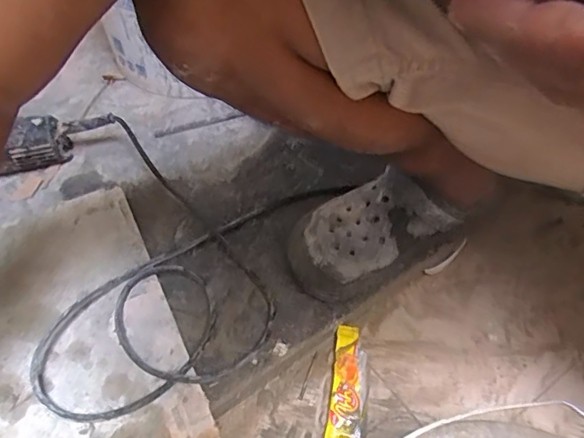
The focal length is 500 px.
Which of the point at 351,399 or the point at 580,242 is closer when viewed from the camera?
the point at 351,399

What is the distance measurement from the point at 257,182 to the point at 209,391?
0.880ft

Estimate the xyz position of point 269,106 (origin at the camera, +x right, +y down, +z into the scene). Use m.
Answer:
(-0.014, -0.069, 0.317)

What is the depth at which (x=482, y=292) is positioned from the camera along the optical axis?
0.54 meters

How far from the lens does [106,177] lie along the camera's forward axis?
0.63 metres

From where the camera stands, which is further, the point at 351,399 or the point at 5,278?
the point at 5,278

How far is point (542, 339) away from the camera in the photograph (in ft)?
1.66

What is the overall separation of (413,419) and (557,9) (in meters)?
0.41

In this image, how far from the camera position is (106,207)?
573 millimetres

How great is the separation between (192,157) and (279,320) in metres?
0.27

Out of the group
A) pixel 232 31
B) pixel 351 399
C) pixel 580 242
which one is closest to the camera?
pixel 232 31

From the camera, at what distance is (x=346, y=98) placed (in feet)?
0.98

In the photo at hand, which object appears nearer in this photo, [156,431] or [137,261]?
[156,431]

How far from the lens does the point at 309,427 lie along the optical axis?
0.45 metres

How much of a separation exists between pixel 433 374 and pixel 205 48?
0.37 m

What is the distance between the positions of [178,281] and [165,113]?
28.6cm

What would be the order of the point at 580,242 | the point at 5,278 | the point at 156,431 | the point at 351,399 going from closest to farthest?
the point at 156,431, the point at 351,399, the point at 5,278, the point at 580,242

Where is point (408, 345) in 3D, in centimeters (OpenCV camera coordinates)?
(11.8, 12.9, 50.2)

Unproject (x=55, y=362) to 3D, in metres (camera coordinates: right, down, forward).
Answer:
(-0.219, 0.133, 0.453)

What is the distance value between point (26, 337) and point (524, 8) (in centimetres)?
48.7

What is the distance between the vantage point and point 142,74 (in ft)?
2.36

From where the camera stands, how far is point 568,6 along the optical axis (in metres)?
0.13

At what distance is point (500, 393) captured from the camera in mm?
469
